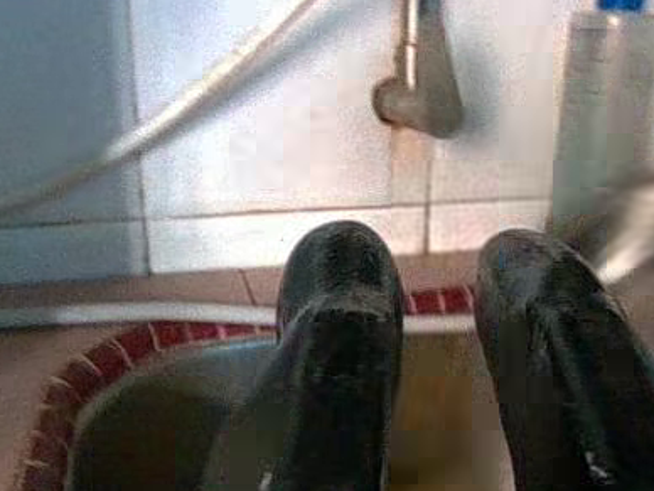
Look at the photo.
How far are the spot at pixel <467, 10> and the spot at pixel <455, 206> from each other in millimetres? No need to be exact. Just the number.
136
the spot at pixel <455, 206> further than 1000 mm from cam
No
Tell me the distance between the spot at pixel <211, 151> and the spot at pixel <356, 447>. I need it in millimetres. No need to be exact. Just the number.
382
Tell me the distance between the camera and the spot at pixel <356, 447>. I need it in millimetres. No need to be exact. Just the number.
70
If I'm looking through this camera, how far away is the spot at pixel <219, 218> in millimetres? No need to be exact. Just the number.
450
In this picture, how far from the camera is the spot at pixel <211, 151> in millimetres? No need to be exact. Just the number.
436
If I drew a straight line from the spot at pixel <270, 184> to the spot at pixel <219, 218>, how long would it be in millimetres? No need to be exact. Just the number.
39
How far off is the spot at pixel <467, 10> from whoever took this picture in millimetres? No need to be exact. Just the number.
450
